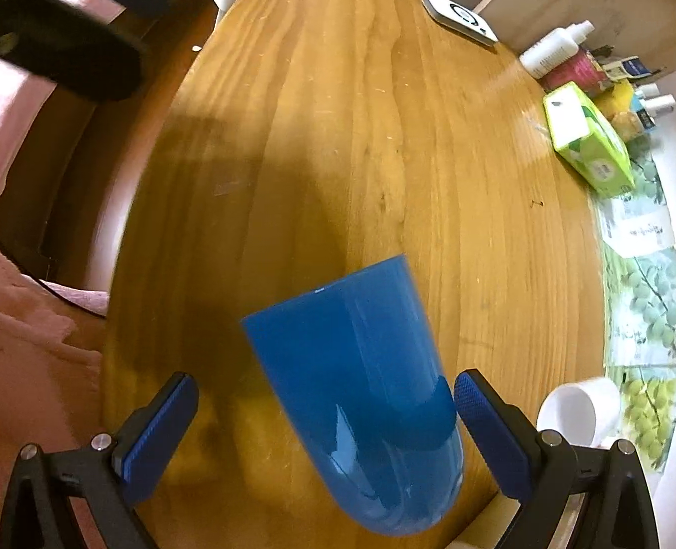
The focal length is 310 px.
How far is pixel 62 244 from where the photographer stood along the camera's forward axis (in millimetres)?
632

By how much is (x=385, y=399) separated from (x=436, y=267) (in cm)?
10.1

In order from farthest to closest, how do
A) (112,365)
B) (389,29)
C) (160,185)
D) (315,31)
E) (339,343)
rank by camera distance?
(389,29) > (315,31) > (160,185) > (112,365) > (339,343)

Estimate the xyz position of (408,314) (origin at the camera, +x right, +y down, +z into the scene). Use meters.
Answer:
(0.022, 0.012, 0.094)

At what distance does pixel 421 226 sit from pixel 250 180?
0.320 ft

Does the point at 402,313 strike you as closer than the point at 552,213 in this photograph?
Yes

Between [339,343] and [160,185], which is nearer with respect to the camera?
[339,343]

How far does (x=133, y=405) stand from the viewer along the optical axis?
107 mm

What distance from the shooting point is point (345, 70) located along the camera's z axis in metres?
0.177

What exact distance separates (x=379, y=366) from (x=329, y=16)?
0.256 m

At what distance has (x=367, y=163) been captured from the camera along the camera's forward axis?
0.549 feet

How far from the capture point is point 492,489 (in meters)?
0.165

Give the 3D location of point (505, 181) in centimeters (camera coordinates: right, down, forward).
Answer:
(13.3, -7.4, 21.1)

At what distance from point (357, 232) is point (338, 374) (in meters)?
0.087

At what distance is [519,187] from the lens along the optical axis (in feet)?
0.713

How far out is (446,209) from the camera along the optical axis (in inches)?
7.14

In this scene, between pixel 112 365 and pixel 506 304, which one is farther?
pixel 506 304

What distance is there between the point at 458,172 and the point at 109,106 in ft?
3.741

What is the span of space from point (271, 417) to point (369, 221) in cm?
11.0

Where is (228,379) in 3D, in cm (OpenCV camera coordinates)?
(-4.8, 4.6, 12.5)

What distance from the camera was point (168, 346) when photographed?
0.387 feet

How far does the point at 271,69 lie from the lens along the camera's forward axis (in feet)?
0.520

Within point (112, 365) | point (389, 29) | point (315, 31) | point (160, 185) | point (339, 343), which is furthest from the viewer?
point (389, 29)
